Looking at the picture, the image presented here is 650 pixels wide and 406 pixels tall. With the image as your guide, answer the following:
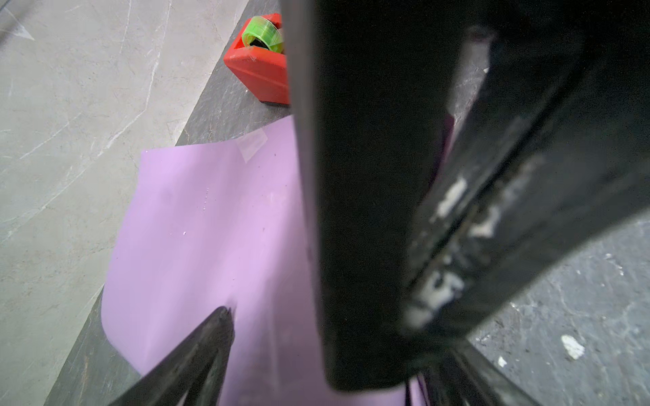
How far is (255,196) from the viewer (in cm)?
11.4

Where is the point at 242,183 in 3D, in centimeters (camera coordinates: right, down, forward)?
(-4.5, -0.5, 12.5)

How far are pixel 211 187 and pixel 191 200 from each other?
0.018 meters

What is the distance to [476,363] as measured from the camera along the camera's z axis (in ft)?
0.198

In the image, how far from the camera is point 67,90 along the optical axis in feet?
1.085

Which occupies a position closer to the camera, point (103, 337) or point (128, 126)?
point (103, 337)

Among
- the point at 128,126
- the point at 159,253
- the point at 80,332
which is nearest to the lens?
the point at 159,253

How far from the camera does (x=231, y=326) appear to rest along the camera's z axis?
0.093m

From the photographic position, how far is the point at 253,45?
8.87 inches

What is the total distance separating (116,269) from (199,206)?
88 millimetres

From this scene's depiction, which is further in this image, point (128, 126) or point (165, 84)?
point (165, 84)

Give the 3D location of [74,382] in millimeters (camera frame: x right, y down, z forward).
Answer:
(-320, 227, 290)

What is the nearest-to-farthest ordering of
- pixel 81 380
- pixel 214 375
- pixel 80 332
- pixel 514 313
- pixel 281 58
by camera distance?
pixel 214 375, pixel 514 313, pixel 281 58, pixel 81 380, pixel 80 332

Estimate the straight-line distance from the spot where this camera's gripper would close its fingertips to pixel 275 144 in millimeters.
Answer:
83

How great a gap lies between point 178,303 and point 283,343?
2.87 inches

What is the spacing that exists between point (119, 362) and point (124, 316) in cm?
19.3

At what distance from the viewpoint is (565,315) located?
100 mm

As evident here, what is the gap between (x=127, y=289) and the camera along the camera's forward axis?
0.148 m

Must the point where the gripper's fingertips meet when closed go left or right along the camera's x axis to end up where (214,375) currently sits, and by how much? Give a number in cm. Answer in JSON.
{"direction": "left", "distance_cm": 3.9}

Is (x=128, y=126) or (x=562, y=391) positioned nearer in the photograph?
(x=562, y=391)

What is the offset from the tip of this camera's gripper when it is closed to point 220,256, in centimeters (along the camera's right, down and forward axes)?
(-5.1, -2.1, 1.8)

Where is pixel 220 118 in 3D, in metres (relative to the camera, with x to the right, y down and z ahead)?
(-0.166, -0.110, 0.360)

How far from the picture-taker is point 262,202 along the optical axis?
0.358 ft

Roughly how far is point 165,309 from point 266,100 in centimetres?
24.7

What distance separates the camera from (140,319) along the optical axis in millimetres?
131

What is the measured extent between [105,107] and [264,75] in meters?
0.313

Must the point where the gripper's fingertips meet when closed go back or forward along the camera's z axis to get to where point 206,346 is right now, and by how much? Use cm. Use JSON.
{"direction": "back", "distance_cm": 2.0}
